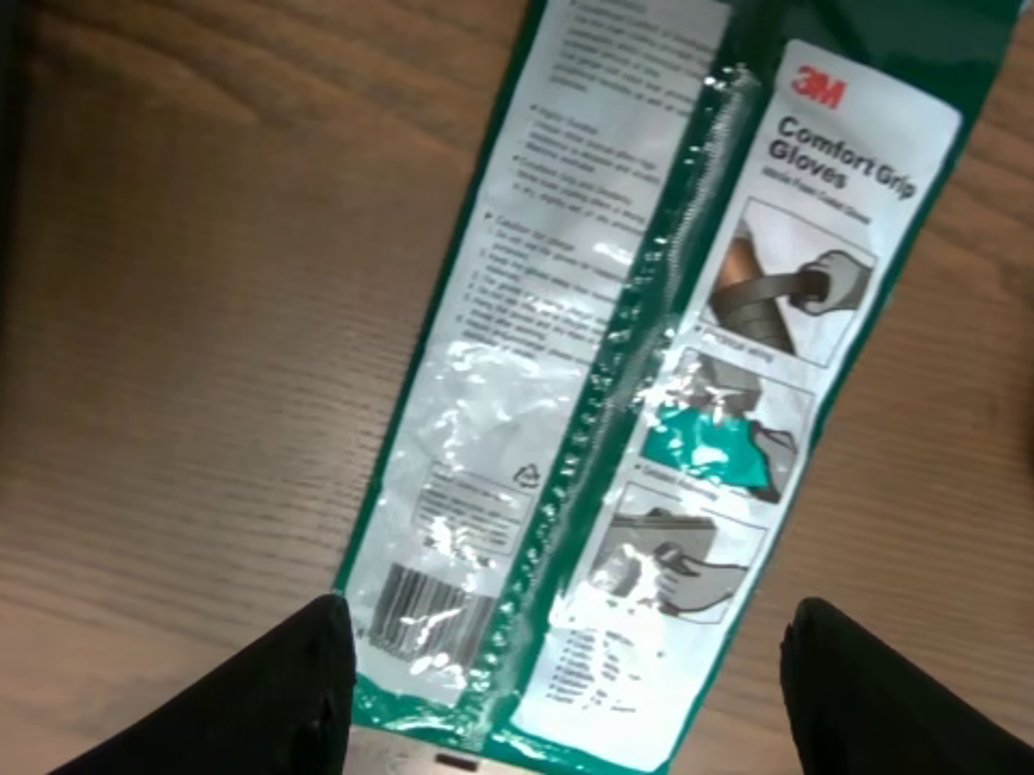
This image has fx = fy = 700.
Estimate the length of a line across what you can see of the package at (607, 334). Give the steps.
Physical size ≈ 13.2 cm
Endpoints: (442, 279), (828, 409)
Apparent size = √((828 − 442)² + (409 − 279)²) = 407 px
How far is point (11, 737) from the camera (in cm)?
25.4
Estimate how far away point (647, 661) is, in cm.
24.1
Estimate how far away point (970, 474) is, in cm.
24.5
